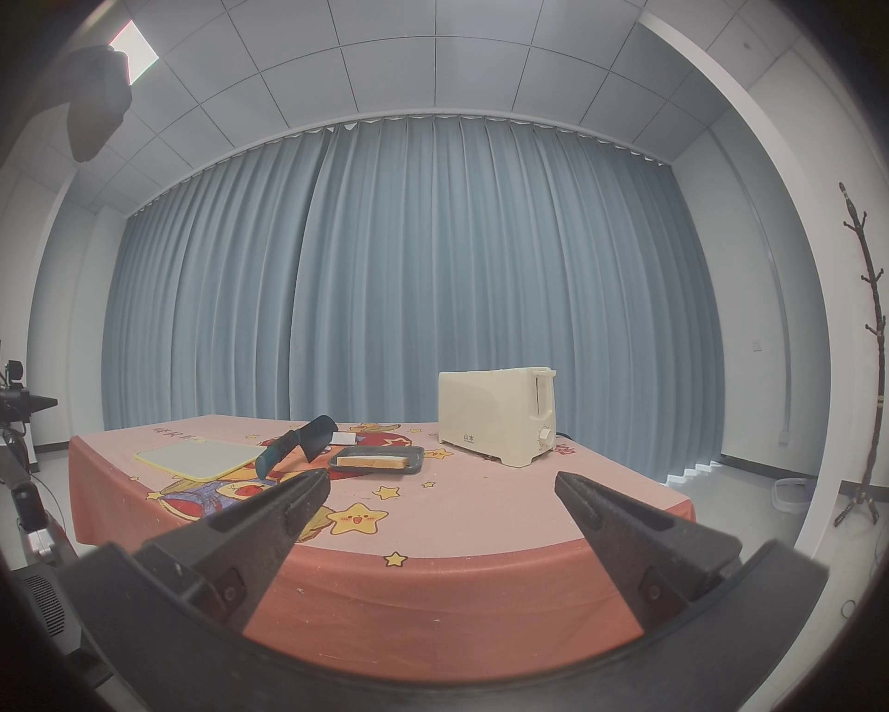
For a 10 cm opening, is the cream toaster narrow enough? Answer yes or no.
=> No
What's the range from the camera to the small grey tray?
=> Depth: 42.8 cm.
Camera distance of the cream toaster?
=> About 38.6 cm.
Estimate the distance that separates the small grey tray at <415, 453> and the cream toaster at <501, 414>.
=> About 17.7 cm, straight-line.
